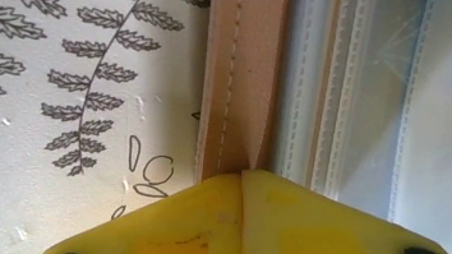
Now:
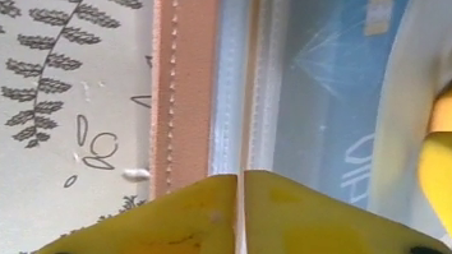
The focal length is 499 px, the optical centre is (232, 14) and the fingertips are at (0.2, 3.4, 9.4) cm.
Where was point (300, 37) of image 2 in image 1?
[387, 26]
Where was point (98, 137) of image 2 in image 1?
[153, 160]
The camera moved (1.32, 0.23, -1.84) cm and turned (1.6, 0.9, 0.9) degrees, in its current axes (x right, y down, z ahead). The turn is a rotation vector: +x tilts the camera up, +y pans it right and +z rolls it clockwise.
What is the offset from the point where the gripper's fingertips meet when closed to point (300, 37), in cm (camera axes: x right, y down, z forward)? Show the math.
Same point in image 1: (387, 26)
Lens distortion: small
With the camera's turn undone = (387, 26) rotated by (-1.6, -0.9, -0.9) degrees = (379, 37)
Shift in x = 379 − 300 = 79 px
Pixels from centre = 379 − 232 = 147 px
Depth = (focal length × move right − pixels from centre × move ahead) / shift = (499 × 1.32 − 147 × (-1.84)) / 79 = (658.68 − (-270.48)) / 79 = 929.16 / 79 = 11.8 cm
Right of the camera = (x − centre x) × depth / focal length = (300 − 232) × 11.8 / 499 = 1.6 cm
Down from the camera = (y − centre y) × depth / focal length = (37 − 14) × 11.8 / 499 = 0.5 cm
From the fingertips = (right, down, depth) − fingertips = (1.6, 0.5, 11.8) − (0.2, 3.4, 9.4) = (1.4, -2.9, 2.4) cm
Would closing now pinch that exact spot? no
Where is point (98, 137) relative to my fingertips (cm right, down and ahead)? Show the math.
Same point in image 1: (153, 160)
Lens distortion: small
With the camera's turn undone = (153, 160) rotated by (-1.6, -0.9, -0.9) degrees = (147, 177)
Shift in x = 147 − 98 = 49 px
Pixels from centre = 147 − 232 = -85 px
Depth = (focal length × move right − pixels from centre × move ahead) / shift = (499 × 1.32 − (-85) × (-1.84)) / 49 = (658.68 − 156.4) / 49 = 502.28 / 49 = 10.3 cm
Right of the camera = (x − centre x) × depth / focal length = (98 − 232) × 10.3 / 499 = -2.8 cm
Down from the camera = (y − centre y) × depth / focal length = (137 − 14) × 10.3 / 499 = 2.5 cm
From the fingertips = (right, down, depth) − fingertips = (-2.8, 2.5, 10.3) − (0.2, 3.4, 9.4) = (-3.0, -0.9, 0.9) cm
Would closing now pinch that exact spot? maybe
